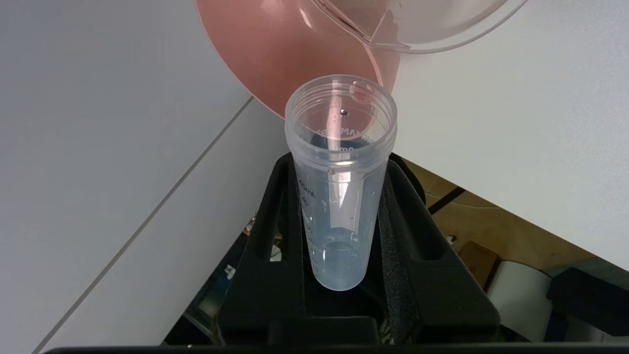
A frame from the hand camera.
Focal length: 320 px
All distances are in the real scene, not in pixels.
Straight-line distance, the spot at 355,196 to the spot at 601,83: 18.5 cm.
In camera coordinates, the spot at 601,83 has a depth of 18.5 cm.
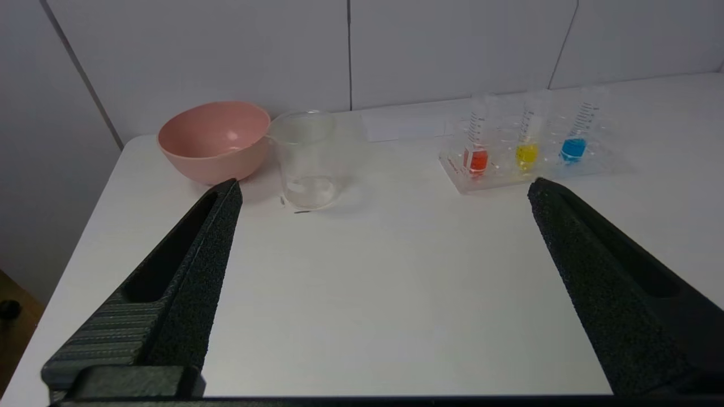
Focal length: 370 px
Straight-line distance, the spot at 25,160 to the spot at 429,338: 75.2 cm.
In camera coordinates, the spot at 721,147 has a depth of 54.3 cm.
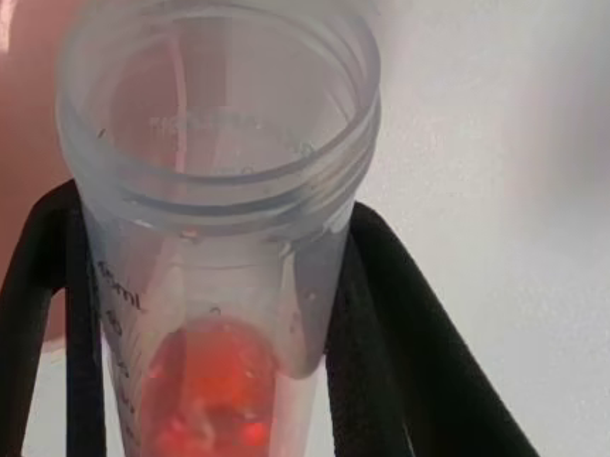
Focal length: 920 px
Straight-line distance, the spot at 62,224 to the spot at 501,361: 18.9 cm.
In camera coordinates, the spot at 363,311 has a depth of 10.6 cm.
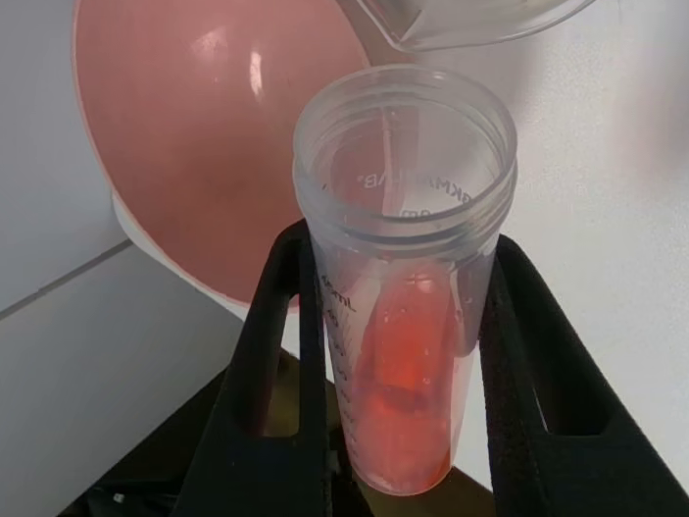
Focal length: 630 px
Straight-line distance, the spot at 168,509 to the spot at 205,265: 72.5 cm.
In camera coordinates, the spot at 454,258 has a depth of 9.9 cm.
